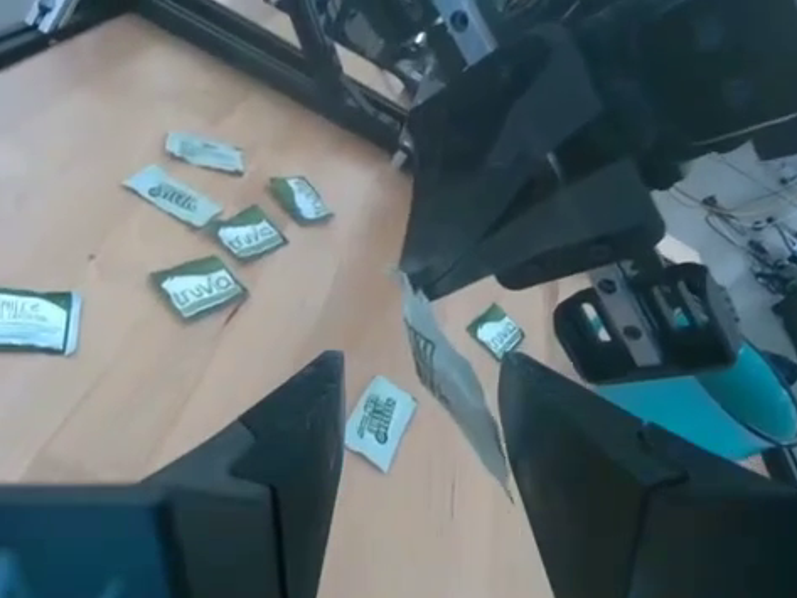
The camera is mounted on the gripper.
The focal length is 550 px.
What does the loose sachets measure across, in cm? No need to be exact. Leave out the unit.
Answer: 5
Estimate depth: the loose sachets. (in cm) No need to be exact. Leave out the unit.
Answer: 34
